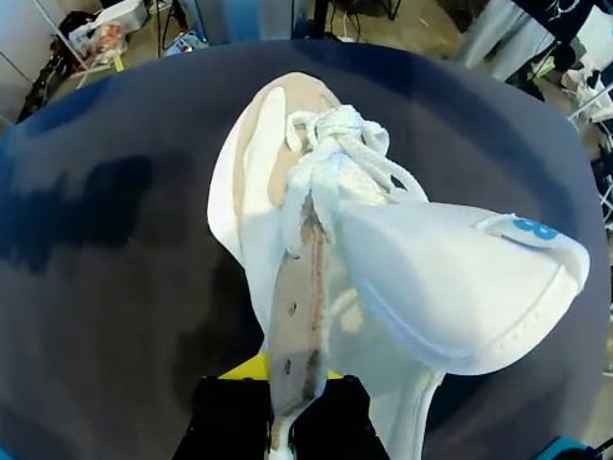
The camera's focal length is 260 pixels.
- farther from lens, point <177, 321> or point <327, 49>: point <327, 49>
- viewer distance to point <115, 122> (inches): 9
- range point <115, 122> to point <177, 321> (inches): 10
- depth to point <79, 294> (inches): 7
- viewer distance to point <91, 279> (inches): 8
